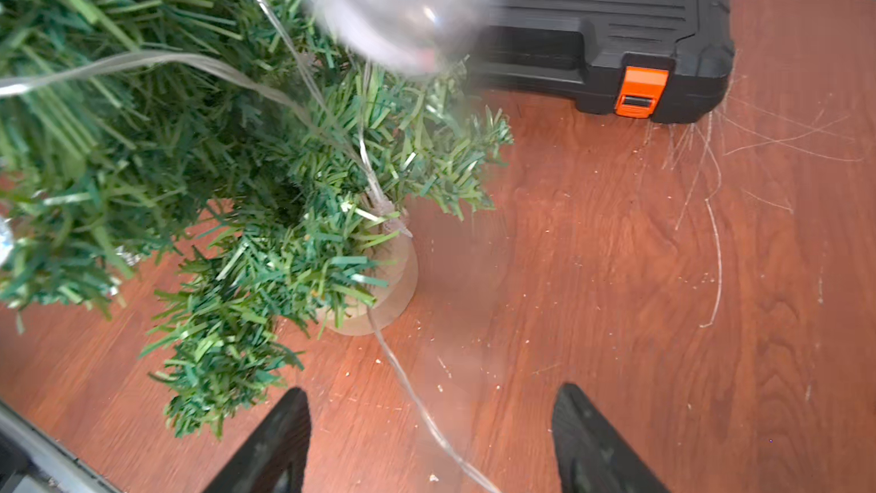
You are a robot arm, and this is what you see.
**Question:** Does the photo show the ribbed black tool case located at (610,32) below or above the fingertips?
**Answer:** Above.

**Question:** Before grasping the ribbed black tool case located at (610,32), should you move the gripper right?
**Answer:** Yes.

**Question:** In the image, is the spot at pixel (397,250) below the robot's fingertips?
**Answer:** No.

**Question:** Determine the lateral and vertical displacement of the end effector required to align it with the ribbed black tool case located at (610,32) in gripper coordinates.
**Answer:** 16.8 cm right / 4.8 cm up.

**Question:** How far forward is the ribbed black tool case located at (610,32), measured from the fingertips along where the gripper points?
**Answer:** 33.6 cm.

